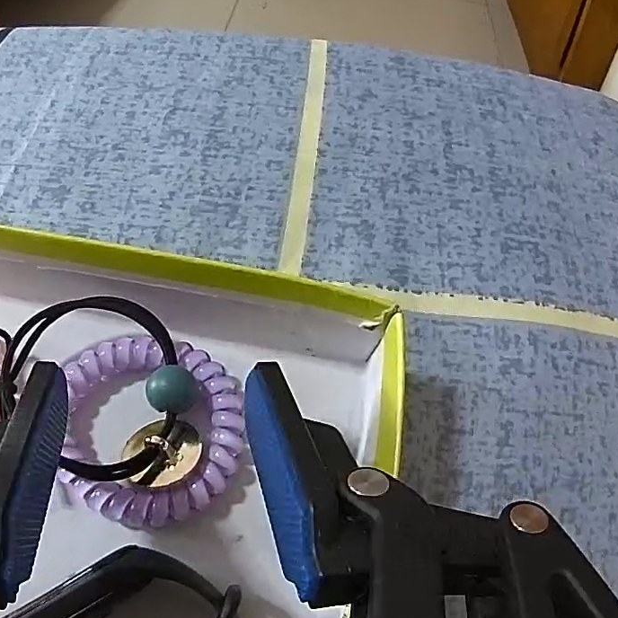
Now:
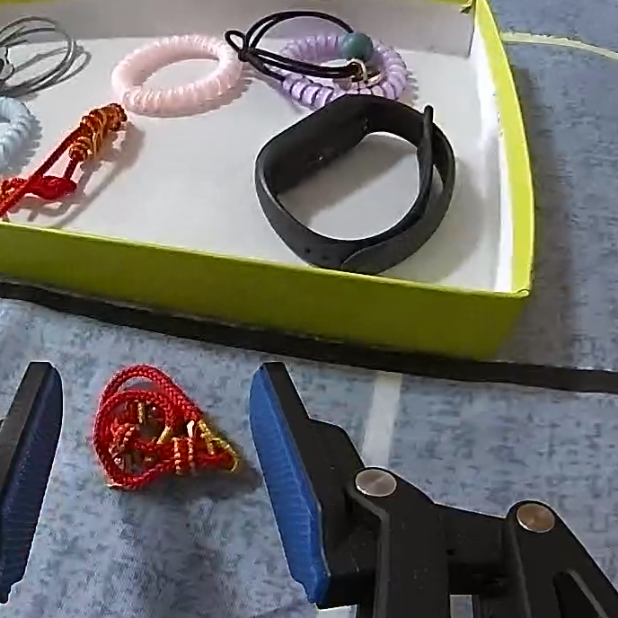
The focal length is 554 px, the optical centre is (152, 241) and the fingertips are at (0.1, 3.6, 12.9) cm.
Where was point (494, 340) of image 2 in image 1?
out of view
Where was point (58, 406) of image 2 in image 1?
out of view
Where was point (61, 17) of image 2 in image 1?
out of view
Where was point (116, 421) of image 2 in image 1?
out of view
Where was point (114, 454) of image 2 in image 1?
out of view
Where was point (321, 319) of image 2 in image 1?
out of view
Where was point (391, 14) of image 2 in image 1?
[247, 314]
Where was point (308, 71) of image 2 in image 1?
[81, 472]
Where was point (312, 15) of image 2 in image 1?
[116, 307]
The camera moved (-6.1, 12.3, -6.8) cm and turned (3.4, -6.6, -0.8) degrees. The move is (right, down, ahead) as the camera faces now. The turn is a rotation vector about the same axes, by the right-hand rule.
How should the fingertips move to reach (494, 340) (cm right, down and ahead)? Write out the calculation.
Match in image 1: out of view, so can't triangulate
Estimated depth ~ 11.5 cm
Right of the camera ~ 8.4 cm
Down from the camera ~ 2.4 cm
Offset = (right, down, depth) - fingertips = (8.4, 2.4, 11.5) - (0.1, 3.6, 12.9) = (8.3, -1.2, -1.4) cm
Would the fingertips close on that exact spot? no
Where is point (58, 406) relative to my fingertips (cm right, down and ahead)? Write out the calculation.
Match in image 1: out of view, so can't triangulate
Estimated depth ~ 11.1 cm
Right of the camera = (x - centre x) * depth / focal length = (58 - 152) * 11.1 / 554 = -1.9 cm
Down from the camera = (y - centre y) * depth / focal length = (406 - 241) * 11.1 / 554 = 3.3 cm
Offset = (right, down, depth) - fingertips = (-1.9, 3.3, 11.1) - (0.1, 3.6, 12.9) = (-2.0, -0.3, -1.8) cm
Would the fingertips close on that exact spot? maybe
